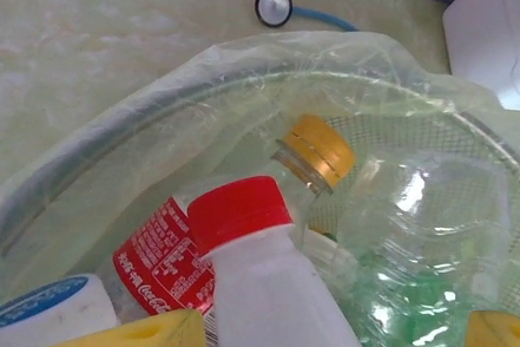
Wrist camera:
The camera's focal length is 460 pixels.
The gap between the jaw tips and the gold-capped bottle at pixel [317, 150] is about 9.8 centimetres.
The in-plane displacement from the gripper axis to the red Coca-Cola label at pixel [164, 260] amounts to 5.9 centimetres left and 3.6 centimetres down.
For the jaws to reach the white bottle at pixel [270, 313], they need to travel 1.8 centimetres left, 2.7 centimetres down and 2.2 centimetres forward.
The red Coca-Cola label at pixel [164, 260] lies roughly 8.8 centimetres from the fingertips.
